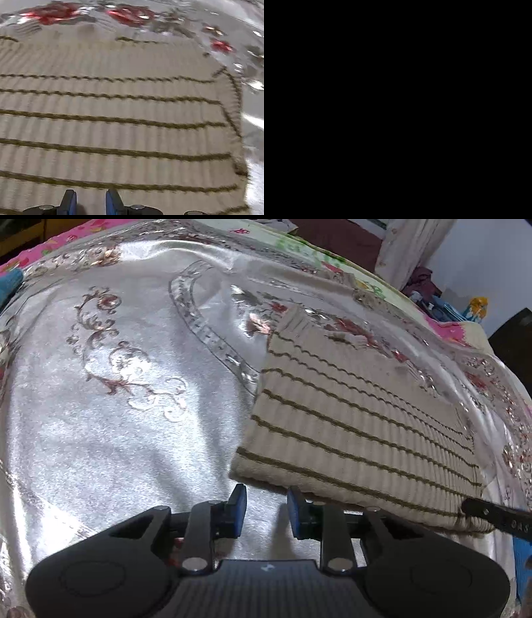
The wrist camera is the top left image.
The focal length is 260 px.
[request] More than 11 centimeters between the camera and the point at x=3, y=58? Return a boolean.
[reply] true
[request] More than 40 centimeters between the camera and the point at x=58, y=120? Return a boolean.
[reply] false
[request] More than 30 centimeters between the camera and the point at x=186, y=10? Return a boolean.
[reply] true
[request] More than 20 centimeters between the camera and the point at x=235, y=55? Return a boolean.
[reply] true
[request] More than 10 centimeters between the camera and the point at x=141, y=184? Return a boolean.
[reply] true
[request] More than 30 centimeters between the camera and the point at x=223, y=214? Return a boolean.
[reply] false
